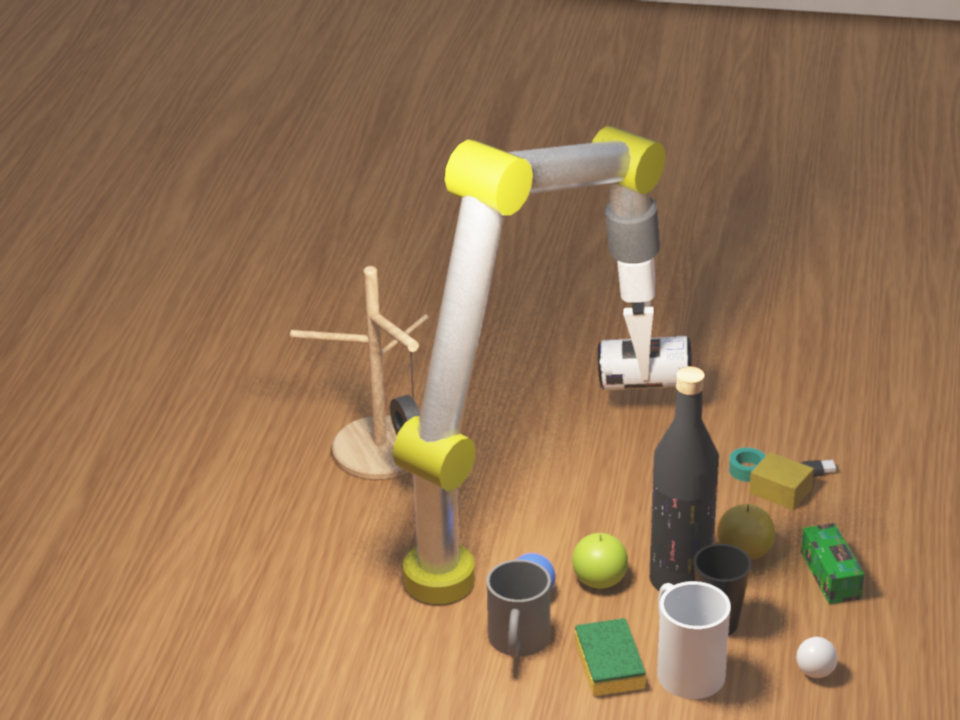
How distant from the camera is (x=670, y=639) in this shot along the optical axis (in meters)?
2.218

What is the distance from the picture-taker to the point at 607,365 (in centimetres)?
262.1

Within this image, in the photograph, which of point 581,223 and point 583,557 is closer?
point 583,557

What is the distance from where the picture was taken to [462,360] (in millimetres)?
2249

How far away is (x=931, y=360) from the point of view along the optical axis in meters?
2.791

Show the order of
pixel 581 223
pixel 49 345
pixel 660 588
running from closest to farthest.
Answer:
pixel 660 588 → pixel 49 345 → pixel 581 223

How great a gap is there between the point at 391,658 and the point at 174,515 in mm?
393

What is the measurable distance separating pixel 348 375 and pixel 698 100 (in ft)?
3.238

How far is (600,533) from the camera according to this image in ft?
7.891

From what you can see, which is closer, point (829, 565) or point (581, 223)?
point (829, 565)

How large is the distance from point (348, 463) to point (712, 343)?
57.7cm

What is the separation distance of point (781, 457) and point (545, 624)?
1.440 feet

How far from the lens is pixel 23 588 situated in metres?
2.431

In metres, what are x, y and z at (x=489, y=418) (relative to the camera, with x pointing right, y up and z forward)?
(0.013, -0.079, 2.699)

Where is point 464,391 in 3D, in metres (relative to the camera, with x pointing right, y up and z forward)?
(-0.018, -0.036, 2.268)

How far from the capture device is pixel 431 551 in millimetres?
2364

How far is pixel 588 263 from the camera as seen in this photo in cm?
302.0
